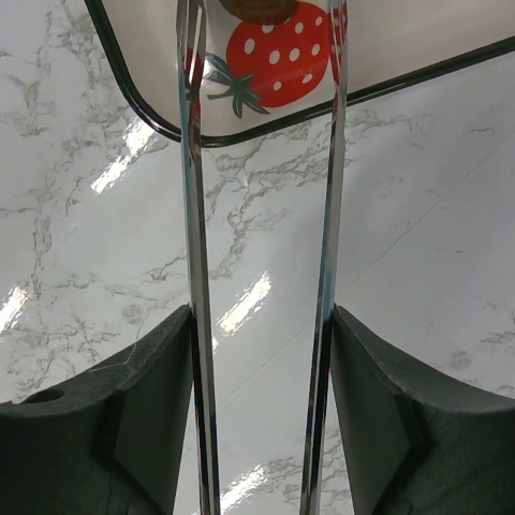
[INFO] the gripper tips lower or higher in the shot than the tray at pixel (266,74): lower
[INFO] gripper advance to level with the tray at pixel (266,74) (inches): 4
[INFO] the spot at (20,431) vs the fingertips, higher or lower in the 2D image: lower
